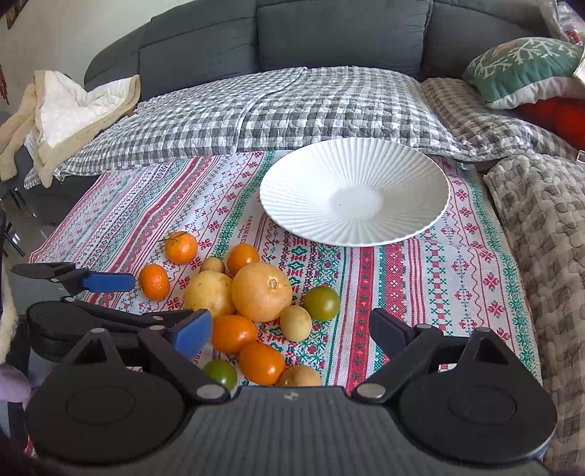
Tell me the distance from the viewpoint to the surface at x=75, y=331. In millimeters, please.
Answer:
101mm
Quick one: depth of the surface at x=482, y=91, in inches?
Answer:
13.6in
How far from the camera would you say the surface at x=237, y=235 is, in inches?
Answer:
12.3in
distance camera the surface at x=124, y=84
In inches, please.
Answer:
35.6in
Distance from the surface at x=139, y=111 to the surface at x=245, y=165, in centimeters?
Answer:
76.1cm
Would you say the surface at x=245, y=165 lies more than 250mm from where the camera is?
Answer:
yep
